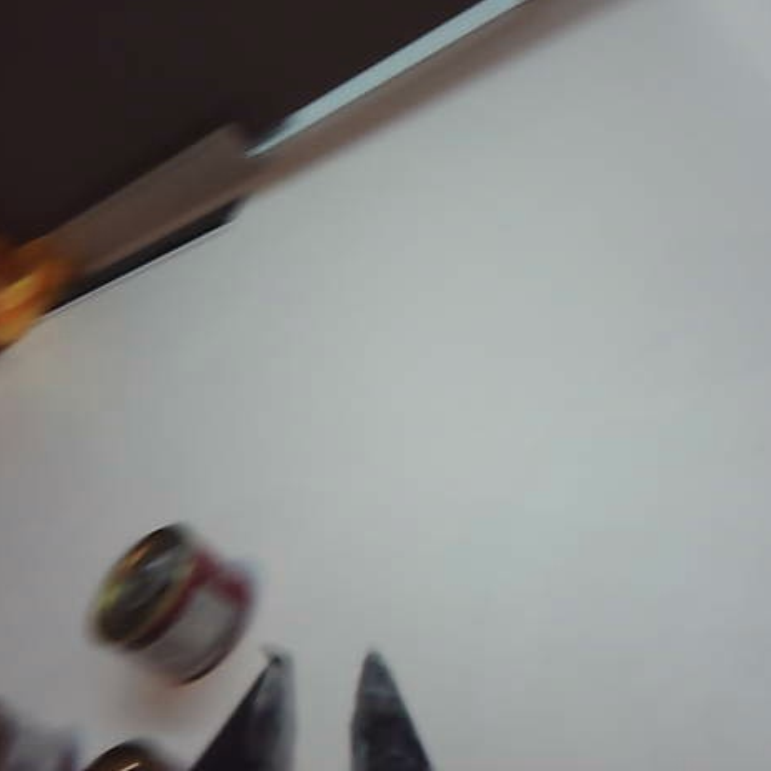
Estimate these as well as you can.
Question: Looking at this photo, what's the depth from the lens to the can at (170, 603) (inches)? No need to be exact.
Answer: 12 in

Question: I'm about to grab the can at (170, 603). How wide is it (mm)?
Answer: 62 mm

